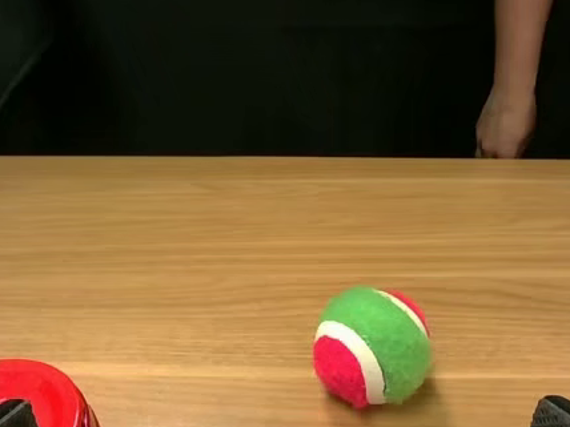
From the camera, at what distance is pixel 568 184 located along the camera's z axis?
555 mm

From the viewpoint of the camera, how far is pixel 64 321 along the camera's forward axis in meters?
0.353

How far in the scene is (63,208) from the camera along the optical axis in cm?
50.3

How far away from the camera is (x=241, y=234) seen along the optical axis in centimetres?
45.9

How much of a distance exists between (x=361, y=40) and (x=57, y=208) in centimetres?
41.0

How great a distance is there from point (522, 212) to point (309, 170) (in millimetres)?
222

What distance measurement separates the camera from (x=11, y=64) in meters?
0.656

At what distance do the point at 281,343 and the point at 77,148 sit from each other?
0.508 m

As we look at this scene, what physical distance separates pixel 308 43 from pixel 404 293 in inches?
15.33

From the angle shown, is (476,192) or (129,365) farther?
(476,192)

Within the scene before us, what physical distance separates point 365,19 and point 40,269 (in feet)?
1.550

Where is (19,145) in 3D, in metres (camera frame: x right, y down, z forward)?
(-0.366, -0.093, 0.718)

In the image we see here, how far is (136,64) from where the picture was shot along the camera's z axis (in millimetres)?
664

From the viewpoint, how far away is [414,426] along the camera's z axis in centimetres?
27.4

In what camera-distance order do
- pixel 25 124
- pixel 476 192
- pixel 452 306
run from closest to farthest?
1. pixel 452 306
2. pixel 476 192
3. pixel 25 124

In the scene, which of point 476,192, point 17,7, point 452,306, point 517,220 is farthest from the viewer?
point 17,7

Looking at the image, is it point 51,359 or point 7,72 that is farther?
point 7,72

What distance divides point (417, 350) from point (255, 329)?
121 mm

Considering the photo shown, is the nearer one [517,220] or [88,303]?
[88,303]

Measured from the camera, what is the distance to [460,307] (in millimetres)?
367

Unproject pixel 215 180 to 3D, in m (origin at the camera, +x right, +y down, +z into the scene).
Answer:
(-0.075, -0.035, 0.561)

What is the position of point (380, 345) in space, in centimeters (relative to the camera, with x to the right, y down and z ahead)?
(4.8, 6.6, 25.8)

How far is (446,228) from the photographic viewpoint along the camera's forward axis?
1.548 ft
